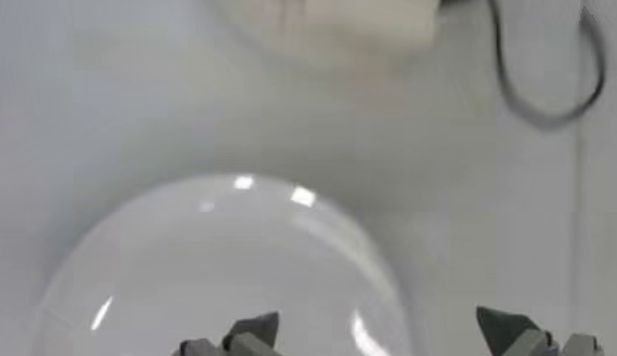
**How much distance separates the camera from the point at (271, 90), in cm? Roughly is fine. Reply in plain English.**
The camera sees the point at (271, 90) at a depth of 47 cm.

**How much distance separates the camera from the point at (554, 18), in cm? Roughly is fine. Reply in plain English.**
The camera sees the point at (554, 18) at a depth of 52 cm.

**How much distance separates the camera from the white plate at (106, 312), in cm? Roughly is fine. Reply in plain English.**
The camera sees the white plate at (106, 312) at a depth of 41 cm.

